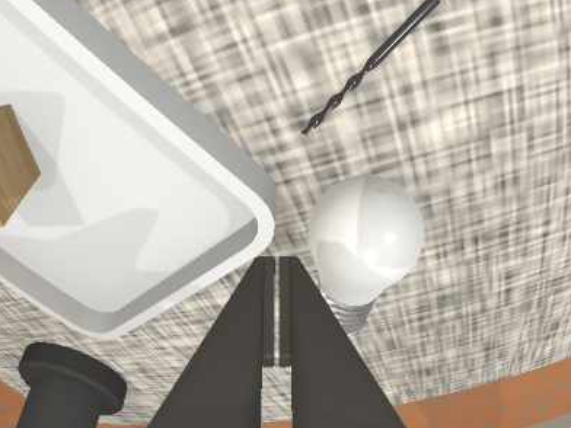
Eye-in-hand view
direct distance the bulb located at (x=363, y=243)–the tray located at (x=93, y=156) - 110mm
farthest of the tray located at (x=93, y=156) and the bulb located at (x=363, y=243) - The tray
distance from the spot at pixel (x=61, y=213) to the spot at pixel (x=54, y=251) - 31mm
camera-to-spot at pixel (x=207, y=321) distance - 236mm
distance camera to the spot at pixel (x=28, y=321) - 257mm
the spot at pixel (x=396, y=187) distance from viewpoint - 147mm
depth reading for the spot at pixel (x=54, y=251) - 200mm
